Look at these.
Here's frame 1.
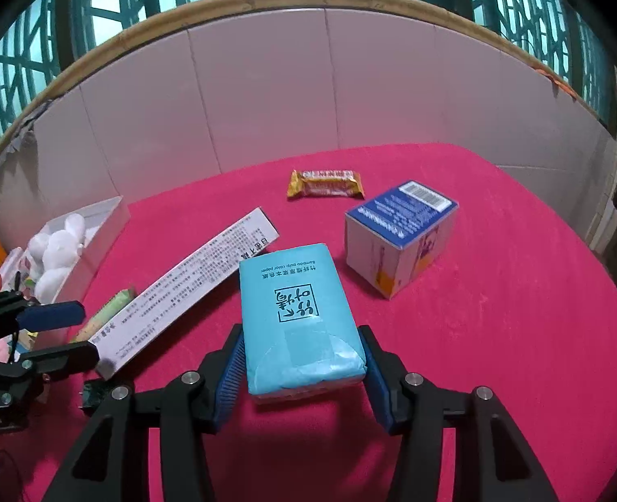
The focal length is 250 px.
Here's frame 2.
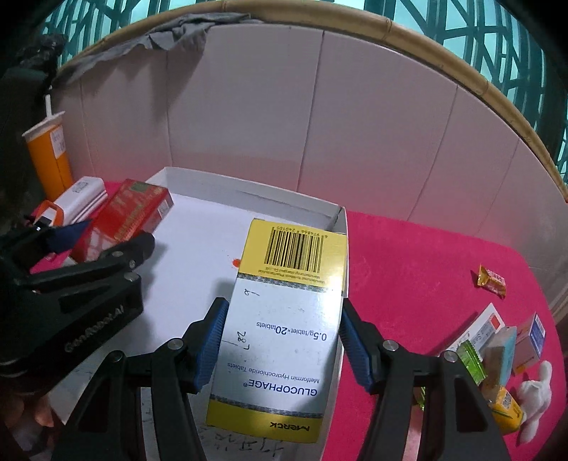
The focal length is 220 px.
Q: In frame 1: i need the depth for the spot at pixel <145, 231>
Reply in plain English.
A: In camera coordinates, the spot at pixel <145, 231> has a depth of 11.0 in.
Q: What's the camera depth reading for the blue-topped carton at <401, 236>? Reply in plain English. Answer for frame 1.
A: From where the picture was taken, the blue-topped carton at <401, 236> is about 5.7 in away.
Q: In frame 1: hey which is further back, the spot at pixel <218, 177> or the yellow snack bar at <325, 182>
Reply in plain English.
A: Comparing the spot at pixel <218, 177> with the yellow snack bar at <325, 182>, the object at greater depth is the spot at pixel <218, 177>.
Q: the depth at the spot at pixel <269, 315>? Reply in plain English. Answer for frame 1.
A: The camera is separated from the spot at pixel <269, 315> by 4.2 in.
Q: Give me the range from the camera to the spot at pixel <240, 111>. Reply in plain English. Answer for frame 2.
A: The distance between the camera and the spot at pixel <240, 111> comes out to 9.3 in.
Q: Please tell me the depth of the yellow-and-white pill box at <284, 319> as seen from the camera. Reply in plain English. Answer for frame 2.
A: The yellow-and-white pill box at <284, 319> lies at roughly 3.9 in from the camera.
